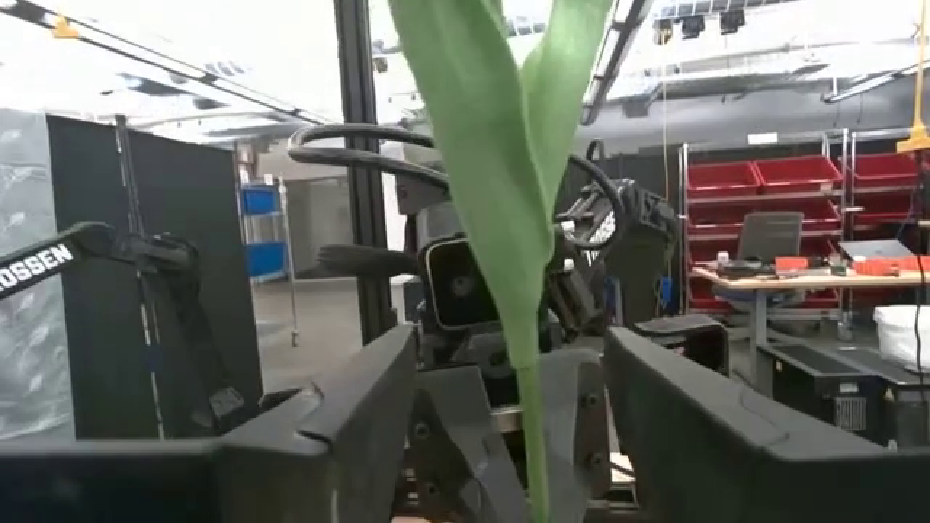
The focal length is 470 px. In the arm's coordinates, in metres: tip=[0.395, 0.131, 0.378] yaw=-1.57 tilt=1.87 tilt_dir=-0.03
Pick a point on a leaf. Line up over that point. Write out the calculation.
Leaf: pixel (487, 160)
Going straight down, the gripper lands at: (513, 343)
Error right in the image ≈ -0.001 m
Error up in the image ≈ 0.008 m
Image right, in the arm's axes = (cos(yaw), sin(yaw)) = (cos(-1.57), sin(-1.57)) = (0.001, -1.000)
Image up, in the arm's axes = (-sin(yaw), cos(yaw)) = (1.000, 0.001)
Move = error right × image right + error up × image up = -0.001 × (0.001, -1.000) + 0.008 × (1.000, 0.001) = (0.008, 0.001) m
Target = tip + move = (0.395, 0.131) + (0.008, 0.001) = (0.403, 0.132) m
Length of the move = √(0.008² + 0.001²) = 0.008 m
Lined up to begin with (within 0.02 m)? 0.008 < 0.02, so yes
